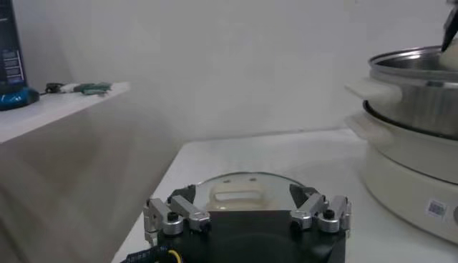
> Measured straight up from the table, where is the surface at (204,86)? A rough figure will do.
Its height is 159 mm.
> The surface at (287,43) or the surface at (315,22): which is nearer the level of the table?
It's the surface at (287,43).
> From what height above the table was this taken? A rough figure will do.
It's 279 mm up.
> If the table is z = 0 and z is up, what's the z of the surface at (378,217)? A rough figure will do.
Its height is 0 mm.
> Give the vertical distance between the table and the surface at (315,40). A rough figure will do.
Its height is 246 mm.
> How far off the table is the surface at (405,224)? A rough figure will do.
Its height is 0 mm.
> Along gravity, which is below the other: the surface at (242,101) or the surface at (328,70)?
The surface at (242,101) is lower.
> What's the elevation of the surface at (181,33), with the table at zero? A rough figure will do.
It's 306 mm up.
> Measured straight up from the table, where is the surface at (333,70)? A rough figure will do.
Its height is 165 mm.
